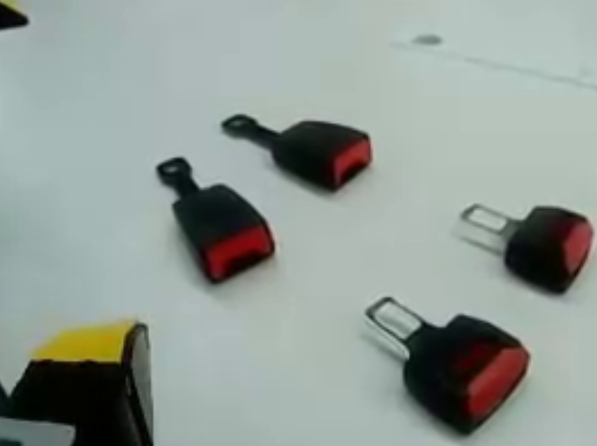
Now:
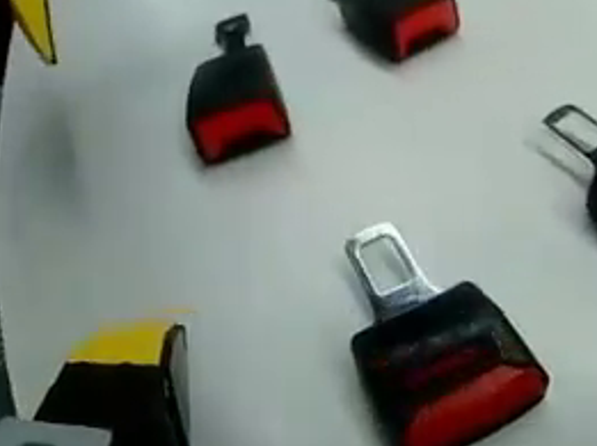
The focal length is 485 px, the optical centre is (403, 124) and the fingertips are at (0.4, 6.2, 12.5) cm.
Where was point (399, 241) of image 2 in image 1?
[399, 302]
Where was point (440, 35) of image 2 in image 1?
[360, 167]
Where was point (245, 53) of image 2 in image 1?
[214, 192]
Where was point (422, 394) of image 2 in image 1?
[466, 376]
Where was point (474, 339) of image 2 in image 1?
[483, 338]
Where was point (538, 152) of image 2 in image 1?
[460, 238]
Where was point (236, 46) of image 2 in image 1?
[187, 185]
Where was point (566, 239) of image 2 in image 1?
[495, 284]
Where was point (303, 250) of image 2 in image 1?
[324, 330]
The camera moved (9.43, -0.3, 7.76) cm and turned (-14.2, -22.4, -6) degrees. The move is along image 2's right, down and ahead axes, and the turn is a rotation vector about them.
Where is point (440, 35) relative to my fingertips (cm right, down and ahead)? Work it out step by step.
Same point in image 1: (360, 167)
Lens distortion: small
Without the rotation = (360, 167) rotated by (14.2, 22.4, 6) degrees = (558, 49)
Parallax in x = 558 - 440 = 118 px
Pixels from centre = 558 - 403 = 155 px
Depth = (focal length · move right - pixels from centre · move ahead) / parallax = (485 · 9.43 - 155 · 7.76) / 118 = (4573.55 - 1202.8) / 118 = 3370.75 / 118 = 28.6 cm
Right of the camera = (x - centre x) · depth / focal length = (440 - 403) · 28.6 / 485 = 2.2 cm
Down from the camera = (y - centre y) · depth / focal length = (35 - 124) · 28.6 / 485 = -5.2 cm
Offset = (right, down, depth) - fingertips = (2.2, -5.2, 28.6) - (0.4, 6.2, 12.5) = (1.8, -11.4, 16.1) cm
If I closed now, would that point be between the fingertips? no
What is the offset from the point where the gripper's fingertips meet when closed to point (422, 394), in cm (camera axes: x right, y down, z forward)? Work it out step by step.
Same point in image 1: (466, 376)
Lens distortion: noticeable, but triangulation still works here
Without the rotation = (466, 376) rotated by (14.2, 22.4, 6) degrees = (641, 273)
Parallax in x = 641 - 422 = 219 px
Pixels from centre = 641 - 403 = 238 px
Depth = (focal length · move right - pixels from centre · move ahead) / parallax = (485 · 9.43 - 238 · 7.76) / 219 = (4573.55 - 1846.88) / 219 = 2726.67 / 219 = 12.5 cm
Right of the camera ≈ 0.5 cm
Down from the camera ≈ 7.9 cm
Offset = (right, down, depth) - fingertips = (0.5, 7.9, 12.5) - (0.4, 6.2, 12.5) = (0.1, 1.7, 0.0) cm
If I closed now, would that point be between the fingertips? maybe
